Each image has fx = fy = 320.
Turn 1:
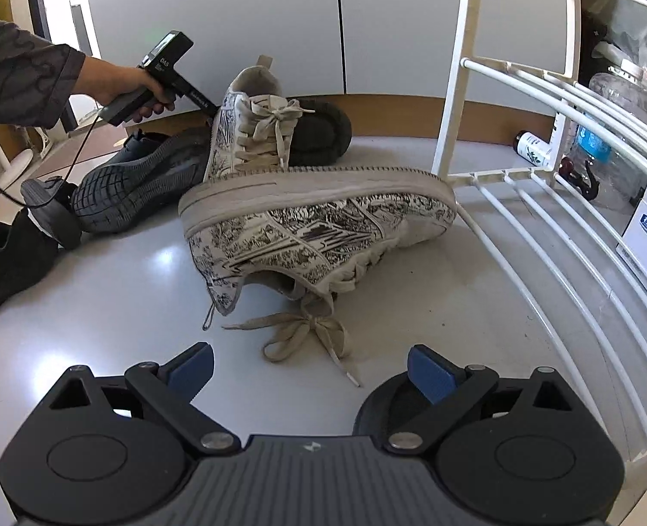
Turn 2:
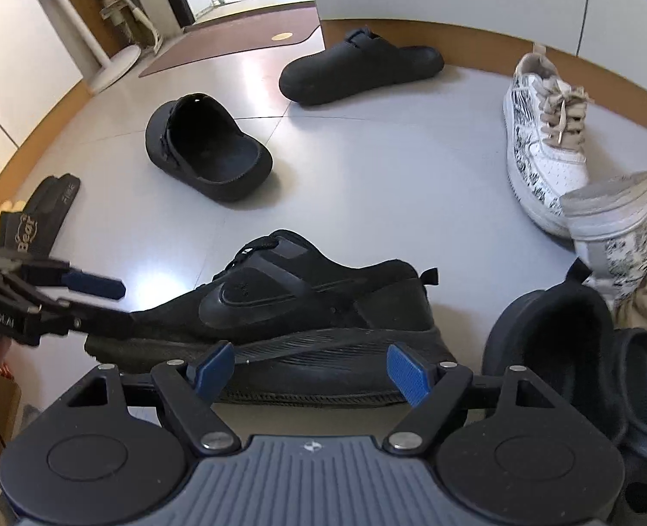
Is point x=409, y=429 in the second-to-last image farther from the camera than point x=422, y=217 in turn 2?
No.
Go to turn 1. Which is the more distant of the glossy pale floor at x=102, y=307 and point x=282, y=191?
The glossy pale floor at x=102, y=307.
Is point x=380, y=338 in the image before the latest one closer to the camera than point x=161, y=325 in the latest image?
No.
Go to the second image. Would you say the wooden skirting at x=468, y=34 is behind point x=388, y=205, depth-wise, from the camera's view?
Yes.
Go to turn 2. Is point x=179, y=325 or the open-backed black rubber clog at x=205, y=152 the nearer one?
Point x=179, y=325.
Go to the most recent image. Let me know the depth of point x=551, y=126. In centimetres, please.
28.9 cm.
